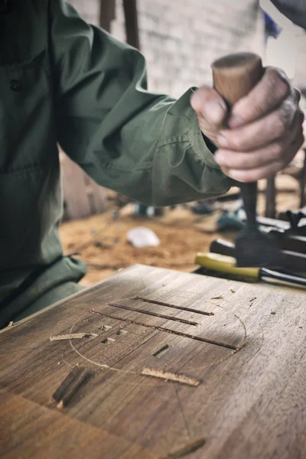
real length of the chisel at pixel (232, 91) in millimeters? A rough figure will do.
223 millimetres.
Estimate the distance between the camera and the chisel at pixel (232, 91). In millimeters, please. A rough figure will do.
608 millimetres.
